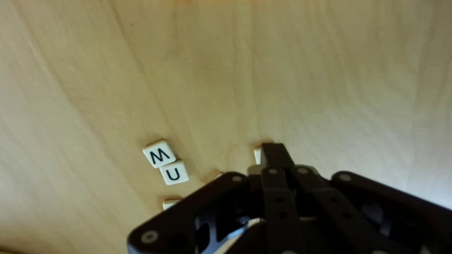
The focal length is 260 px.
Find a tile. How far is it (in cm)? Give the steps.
Pixel: (157, 152)
Opposite edges: (148, 160), (170, 149)
Size in the image = √((170 − 148)² + (160 − 149)²) = 25 px
Actual size ≈ 1.9 cm
Depth = focal length × actual size / size in the image = 260 × 1.9 / 25 = 19.8 cm
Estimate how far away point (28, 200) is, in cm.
21.1
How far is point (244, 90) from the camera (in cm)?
18.0
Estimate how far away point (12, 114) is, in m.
0.177
